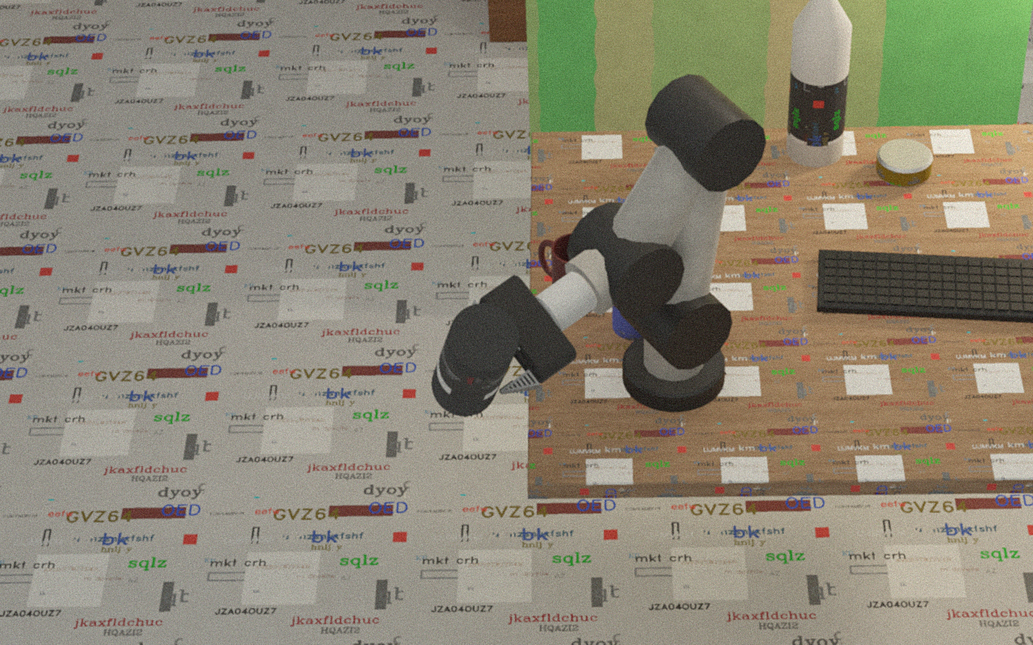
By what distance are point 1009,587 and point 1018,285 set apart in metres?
0.666

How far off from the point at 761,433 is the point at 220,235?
1.683 meters

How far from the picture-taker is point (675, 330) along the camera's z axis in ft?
10.969

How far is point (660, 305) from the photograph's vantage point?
332.4 cm

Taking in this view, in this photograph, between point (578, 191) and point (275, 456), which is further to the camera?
point (275, 456)

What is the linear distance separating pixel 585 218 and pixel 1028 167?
0.872 m

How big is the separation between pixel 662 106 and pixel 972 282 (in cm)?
64.7

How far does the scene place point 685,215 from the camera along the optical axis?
3263mm

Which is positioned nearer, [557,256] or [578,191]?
[557,256]

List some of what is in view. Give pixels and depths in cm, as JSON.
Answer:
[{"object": "can", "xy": [904, 163], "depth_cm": 379.6}, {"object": "keyboard", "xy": [925, 285], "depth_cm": 360.7}]

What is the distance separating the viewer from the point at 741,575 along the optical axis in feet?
13.417

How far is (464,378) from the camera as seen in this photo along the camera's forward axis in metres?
3.145

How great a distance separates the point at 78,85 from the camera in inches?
203.96

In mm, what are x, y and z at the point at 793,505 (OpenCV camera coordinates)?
(468, 310, 4205)

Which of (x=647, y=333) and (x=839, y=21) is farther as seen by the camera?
(x=839, y=21)

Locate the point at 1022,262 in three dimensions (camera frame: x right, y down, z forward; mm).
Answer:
(739, -88, 3640)

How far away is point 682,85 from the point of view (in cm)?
323.1

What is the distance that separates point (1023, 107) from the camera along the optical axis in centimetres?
502.9
